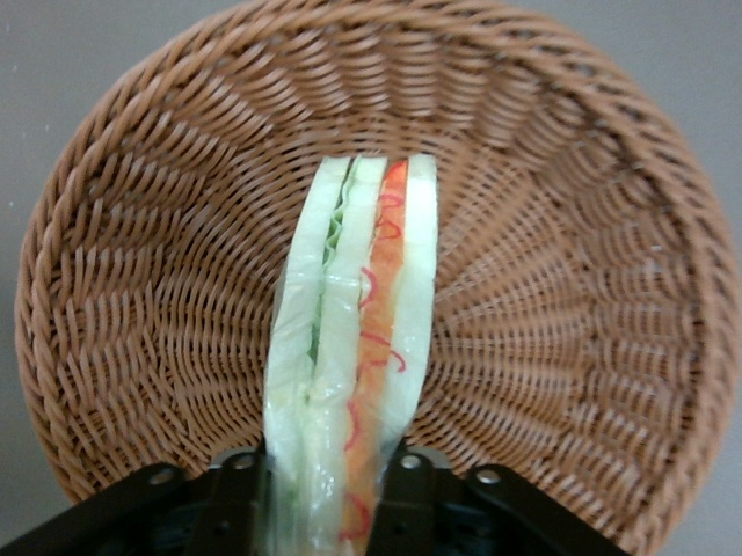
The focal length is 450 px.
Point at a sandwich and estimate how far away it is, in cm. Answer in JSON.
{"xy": [354, 346], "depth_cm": 13.4}
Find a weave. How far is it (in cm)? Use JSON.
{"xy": [546, 290], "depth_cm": 21.5}
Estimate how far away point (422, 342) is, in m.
0.136
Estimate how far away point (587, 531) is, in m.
0.091
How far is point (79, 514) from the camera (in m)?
0.096
